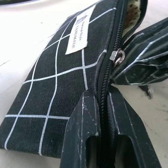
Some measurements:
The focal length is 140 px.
Is the grid pouch at pixel x=58, y=88 nearer the camera than pixel x=6, y=66, or is it the reverse? Reply in plain English.

The grid pouch at pixel x=58, y=88, I think.

Determine whether pixel x=157, y=111 or pixel x=14, y=69 is closer to the camera. Reply in plain English.

That would be pixel x=157, y=111.

What's the distance to pixel x=36, y=45 from the camera position? Reply in plain English.

Somewhere near 8.7 inches.

How far does pixel x=78, y=61 lie from the point of view of this shot? Reply in plain English.

Roughly 4.6 inches from the viewpoint.

i need the depth for pixel x=48, y=52
Reply in plain English.

That's 6.7 inches.

Estimate the distance that separates pixel x=78, y=61 and the grid pouch at pixel x=58, y=88. Reply in plain English.

Best guess: 1.1 inches.

Now find how far pixel x=14, y=69 is from pixel x=6, y=66. Reply in plain English.

Estimated: 0.5 inches.

depth of pixel x=97, y=99
Reply in plain English.

I'd say 3.0 inches.

